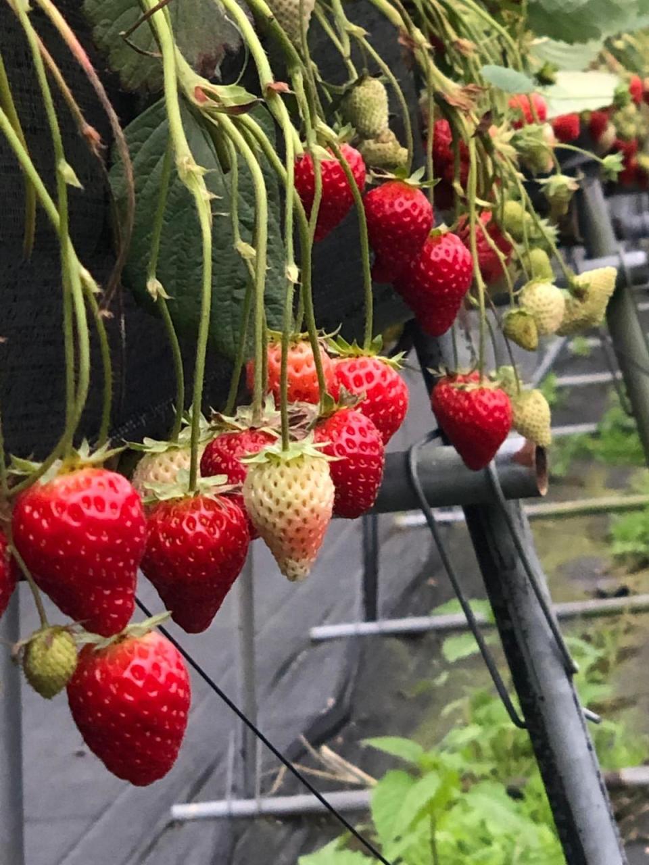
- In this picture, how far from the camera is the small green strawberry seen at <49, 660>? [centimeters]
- Looks like 45.1cm.
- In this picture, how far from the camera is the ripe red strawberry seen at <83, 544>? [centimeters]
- Looks like 44.8cm.
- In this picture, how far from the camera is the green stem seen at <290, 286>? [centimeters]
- Looks like 49.7cm.
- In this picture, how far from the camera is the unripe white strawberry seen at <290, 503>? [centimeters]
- Looks like 47.9cm.
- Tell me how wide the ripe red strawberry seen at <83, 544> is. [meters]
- Around 0.036m, I'd say.
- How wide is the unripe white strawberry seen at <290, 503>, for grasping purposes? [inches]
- Maybe 1.1in.
